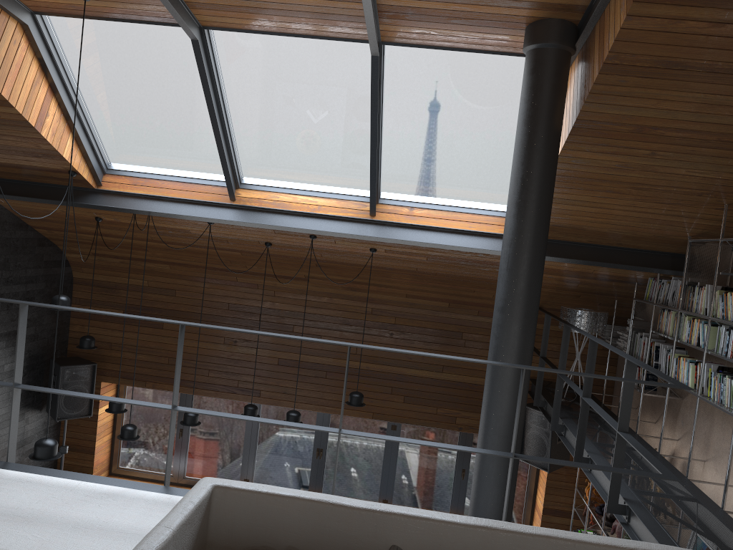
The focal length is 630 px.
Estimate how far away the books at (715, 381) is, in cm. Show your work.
Edge pixels: (716, 364), (716, 400)
True size ≈ 26.4 cm
Size in the image = 400 - 364 = 36 px
Depth = focal length × true size / size in the image = 630 × 26.4 / 36 = 462.0 cm
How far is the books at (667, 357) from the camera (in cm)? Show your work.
Edge pixels: (667, 344), (666, 373)
True size ≈ 26.1 cm
Size in the image = √((667 - 666)² + (373 - 344)²) = 29 px
Depth = focal length × true size / size in the image = 630 × 26.1 / 29 = 567.0 cm
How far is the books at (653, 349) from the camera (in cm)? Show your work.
Edge pixels: (653, 339), (649, 364)
True size ≈ 24.1 cm
Size in the image = √((653 - 649)² + (364 - 339)²) = 25 px
Depth = focal length × true size / size in the image = 630 × 24.1 / 25 = 607.3 cm
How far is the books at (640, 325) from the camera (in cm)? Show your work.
Edge pixels: (627, 323), (649, 326)
True size ≈ 22.9 cm
Size in the image = √((649 - 627)² + (326 - 323)²) = 22 px
Depth = focal length × true size / size in the image = 630 × 22.9 / 22 = 655.8 cm
